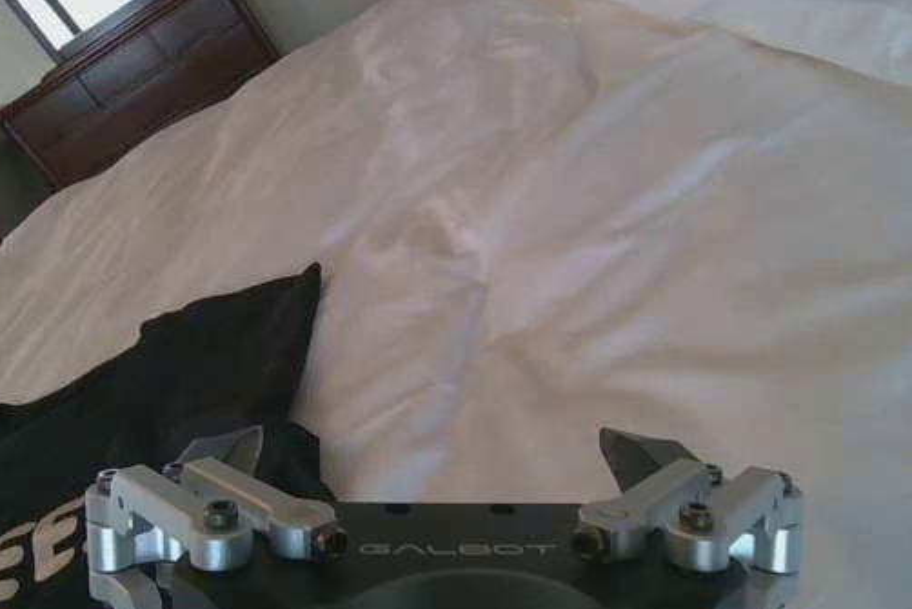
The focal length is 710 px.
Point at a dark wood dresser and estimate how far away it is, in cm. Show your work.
Location: (195, 44)
Endpoints: (28, 154), (248, 11)
Apparent size = √((248 - 28)² + (154 - 11)²) = 262 px
Actual size ≈ 113.5 cm
Depth = focal length × actual size / apparent size = 710 × 113.5 / 262 = 307.6 cm
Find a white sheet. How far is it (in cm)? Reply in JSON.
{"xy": [582, 209], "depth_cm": 42.1}
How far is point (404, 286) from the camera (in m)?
0.488
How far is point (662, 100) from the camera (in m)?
0.464
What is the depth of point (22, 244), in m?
1.412
